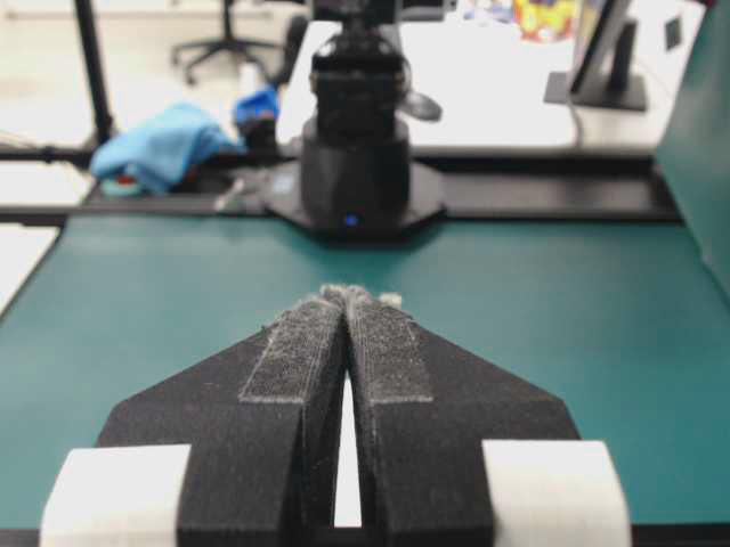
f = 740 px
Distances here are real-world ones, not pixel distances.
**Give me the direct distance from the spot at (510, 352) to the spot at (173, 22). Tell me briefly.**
It comes to 165.4in.

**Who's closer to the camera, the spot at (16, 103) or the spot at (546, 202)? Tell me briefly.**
The spot at (546, 202), it seems.

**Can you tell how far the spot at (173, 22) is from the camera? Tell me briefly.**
Estimated at 170.2in.

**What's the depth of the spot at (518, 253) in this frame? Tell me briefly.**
Somewhere near 30.9in.

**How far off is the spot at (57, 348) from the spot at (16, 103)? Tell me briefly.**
Around 116.8in.

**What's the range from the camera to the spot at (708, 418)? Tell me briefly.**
Depth: 22.3in.

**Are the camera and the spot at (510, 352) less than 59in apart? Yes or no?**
yes

